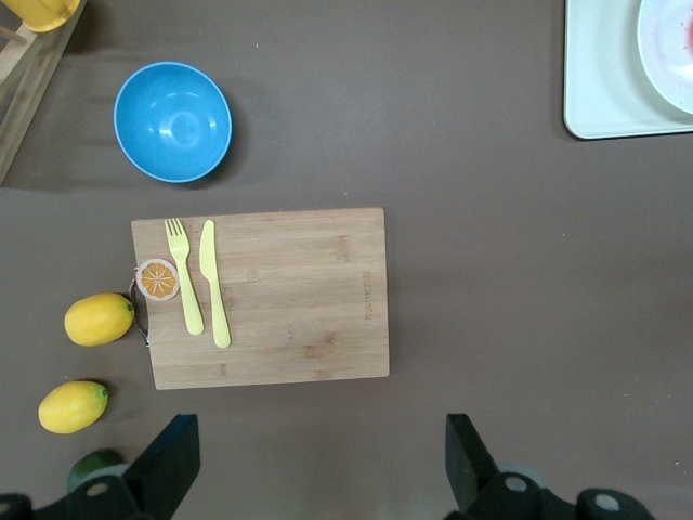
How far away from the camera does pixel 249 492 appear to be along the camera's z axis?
63.5cm

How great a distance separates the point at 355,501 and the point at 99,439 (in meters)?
0.394

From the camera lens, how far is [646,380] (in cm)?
62.4

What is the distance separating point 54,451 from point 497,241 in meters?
0.708

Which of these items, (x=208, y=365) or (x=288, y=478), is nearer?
(x=208, y=365)

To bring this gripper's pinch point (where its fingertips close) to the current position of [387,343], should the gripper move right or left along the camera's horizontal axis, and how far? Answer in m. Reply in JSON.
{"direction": "right", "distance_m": 0.062}

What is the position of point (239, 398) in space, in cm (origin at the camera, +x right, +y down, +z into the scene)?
(-15.9, 19.3, 60.6)

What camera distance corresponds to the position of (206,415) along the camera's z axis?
1.998 ft

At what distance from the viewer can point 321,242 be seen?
55.9 centimetres

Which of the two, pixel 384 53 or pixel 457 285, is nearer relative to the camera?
pixel 384 53

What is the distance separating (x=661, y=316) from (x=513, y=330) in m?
0.219

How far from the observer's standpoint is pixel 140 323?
57.7 centimetres

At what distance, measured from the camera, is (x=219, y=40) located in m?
0.521

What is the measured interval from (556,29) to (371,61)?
240 mm

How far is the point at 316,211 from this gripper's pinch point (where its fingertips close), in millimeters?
412

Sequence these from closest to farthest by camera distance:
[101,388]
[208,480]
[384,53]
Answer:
[384,53] → [101,388] → [208,480]

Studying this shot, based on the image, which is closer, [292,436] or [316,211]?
[316,211]

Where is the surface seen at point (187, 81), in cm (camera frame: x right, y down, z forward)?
(-19.4, -21.9, 50.0)

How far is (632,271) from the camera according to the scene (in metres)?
0.593

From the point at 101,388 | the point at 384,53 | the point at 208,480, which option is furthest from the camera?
the point at 208,480

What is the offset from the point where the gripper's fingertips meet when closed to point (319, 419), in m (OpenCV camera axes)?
(-0.034, 0.166, 0.453)

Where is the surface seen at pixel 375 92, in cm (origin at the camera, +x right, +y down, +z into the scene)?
(3.2, -22.2, 53.9)

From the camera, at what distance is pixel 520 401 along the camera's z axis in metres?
0.623

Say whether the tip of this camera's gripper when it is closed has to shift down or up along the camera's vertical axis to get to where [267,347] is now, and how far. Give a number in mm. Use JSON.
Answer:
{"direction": "down", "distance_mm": 52}

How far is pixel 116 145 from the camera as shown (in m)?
0.539

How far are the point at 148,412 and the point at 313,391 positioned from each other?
0.791ft

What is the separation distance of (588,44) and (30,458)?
3.164ft
